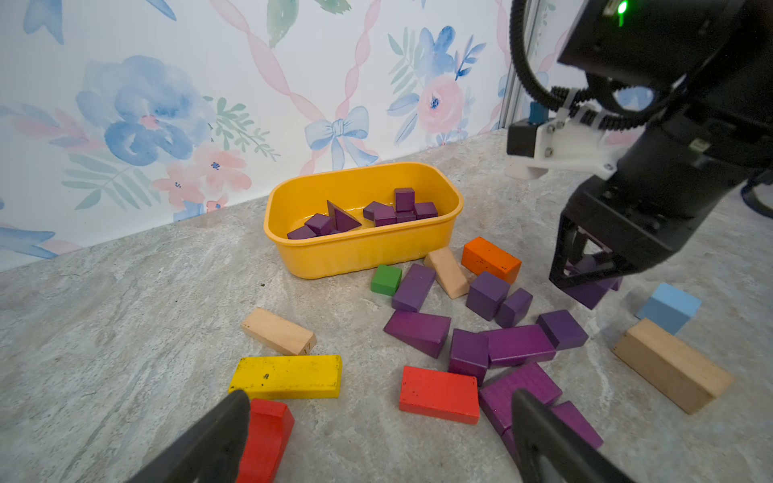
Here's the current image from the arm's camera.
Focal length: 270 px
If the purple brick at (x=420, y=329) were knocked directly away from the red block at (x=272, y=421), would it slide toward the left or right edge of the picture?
Right.
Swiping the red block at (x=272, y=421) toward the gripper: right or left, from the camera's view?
Right.
